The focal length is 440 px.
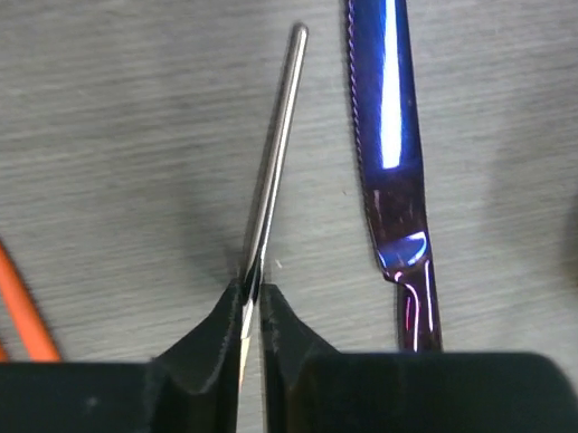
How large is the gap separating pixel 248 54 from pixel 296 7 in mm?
16

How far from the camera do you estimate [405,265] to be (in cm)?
15.8

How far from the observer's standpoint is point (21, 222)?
4.69 inches

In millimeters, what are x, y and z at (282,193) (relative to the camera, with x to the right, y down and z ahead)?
(-2, -7, 135)

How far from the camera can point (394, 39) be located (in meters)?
0.115

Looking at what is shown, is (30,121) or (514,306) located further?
(514,306)

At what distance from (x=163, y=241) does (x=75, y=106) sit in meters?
0.047

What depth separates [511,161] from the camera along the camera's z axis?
149mm

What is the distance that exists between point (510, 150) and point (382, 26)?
6.5cm

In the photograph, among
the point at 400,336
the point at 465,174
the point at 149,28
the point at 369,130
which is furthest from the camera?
the point at 400,336

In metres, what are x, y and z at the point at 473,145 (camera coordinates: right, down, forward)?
(0.058, -0.022, 0.142)

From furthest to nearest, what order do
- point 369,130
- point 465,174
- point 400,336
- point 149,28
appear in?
point 400,336 > point 465,174 > point 369,130 > point 149,28

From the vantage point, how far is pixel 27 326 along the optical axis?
13.4 centimetres

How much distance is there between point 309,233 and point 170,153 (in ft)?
0.172

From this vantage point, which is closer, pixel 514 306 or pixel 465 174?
pixel 465 174

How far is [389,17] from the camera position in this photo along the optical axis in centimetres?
11.2

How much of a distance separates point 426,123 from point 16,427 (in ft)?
0.421

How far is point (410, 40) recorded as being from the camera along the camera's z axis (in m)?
0.119

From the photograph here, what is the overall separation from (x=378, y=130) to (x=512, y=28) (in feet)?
0.146

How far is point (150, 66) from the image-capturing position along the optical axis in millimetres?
106

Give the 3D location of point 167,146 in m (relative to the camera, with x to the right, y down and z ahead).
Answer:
(-0.033, -0.019, 0.118)

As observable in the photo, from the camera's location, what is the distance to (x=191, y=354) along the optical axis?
3.25 inches
